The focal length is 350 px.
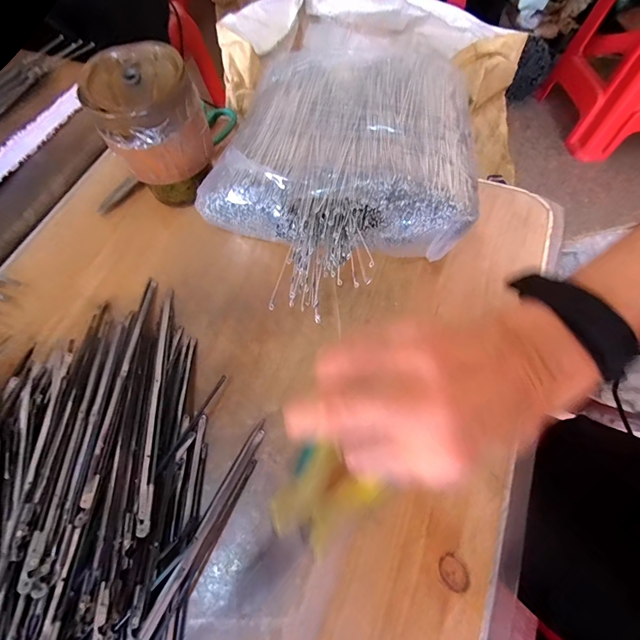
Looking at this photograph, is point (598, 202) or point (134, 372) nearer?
point (134, 372)

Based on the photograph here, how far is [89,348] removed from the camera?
28.2cm

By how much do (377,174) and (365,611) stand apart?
0.292m

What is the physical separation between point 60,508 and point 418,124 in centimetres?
36.7

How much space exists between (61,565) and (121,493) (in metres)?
0.042

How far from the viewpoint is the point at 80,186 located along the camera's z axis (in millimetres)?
366

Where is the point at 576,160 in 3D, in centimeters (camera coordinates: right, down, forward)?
(88.1, -54.7, 120.6)

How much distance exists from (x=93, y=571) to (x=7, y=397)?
137 millimetres

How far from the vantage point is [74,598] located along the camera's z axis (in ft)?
0.618

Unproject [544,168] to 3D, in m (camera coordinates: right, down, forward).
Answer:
(0.760, -0.511, 1.190)

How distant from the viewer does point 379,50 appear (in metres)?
0.444

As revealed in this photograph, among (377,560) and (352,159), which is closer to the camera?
(377,560)

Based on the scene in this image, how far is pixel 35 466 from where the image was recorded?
22.3 centimetres

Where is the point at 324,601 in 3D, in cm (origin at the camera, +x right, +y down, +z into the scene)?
(0.3, 17.3, 21.6)

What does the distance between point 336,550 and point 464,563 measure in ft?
0.268

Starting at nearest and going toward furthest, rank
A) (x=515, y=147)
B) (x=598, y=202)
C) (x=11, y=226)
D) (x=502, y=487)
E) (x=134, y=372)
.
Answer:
(x=502, y=487), (x=134, y=372), (x=11, y=226), (x=598, y=202), (x=515, y=147)

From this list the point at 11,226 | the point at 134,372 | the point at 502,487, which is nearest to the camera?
the point at 502,487

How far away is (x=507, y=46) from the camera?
353mm

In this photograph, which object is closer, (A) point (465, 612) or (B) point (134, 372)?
(A) point (465, 612)

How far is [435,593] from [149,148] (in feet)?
1.238

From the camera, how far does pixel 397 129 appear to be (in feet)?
0.938

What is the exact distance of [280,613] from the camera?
0.704ft

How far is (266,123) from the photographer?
312 mm
